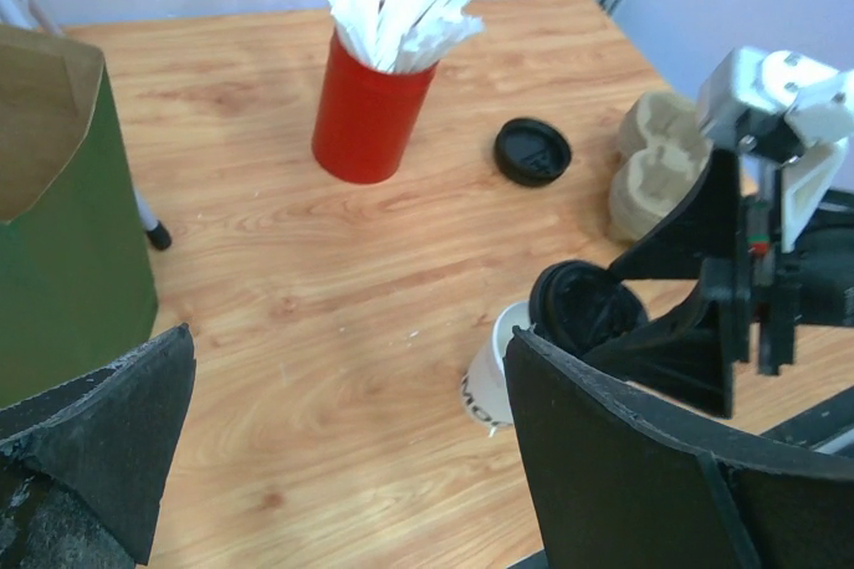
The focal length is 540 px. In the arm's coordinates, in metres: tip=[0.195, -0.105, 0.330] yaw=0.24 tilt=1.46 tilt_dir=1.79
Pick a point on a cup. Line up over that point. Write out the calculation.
Cup: at (373, 100)
Going straight down, the gripper lands at: (275, 514)
Gap right in the image: about 0.055 m
Gap up in the image: about 0.342 m
Image right, in the arm's axes = (cos(yaw), sin(yaw)) = (cos(0.24), sin(0.24)) = (0.971, 0.238)
Image up, in the arm's axes = (-sin(yaw), cos(yaw)) = (-0.238, 0.971)
Move = gap right * image right + gap up * image up = 0.055 * (0.971, 0.238) + 0.342 * (-0.238, 0.971) = (-0.028, 0.345) m
Target = tip + move = (0.195, -0.105) + (-0.028, 0.345) = (0.167, 0.240) m
Distance to move = sqrt((-0.028)^2 + 0.345^2) = 0.346 m
Already lined up (within 0.02 m)? 0.346 >= 0.02, so no
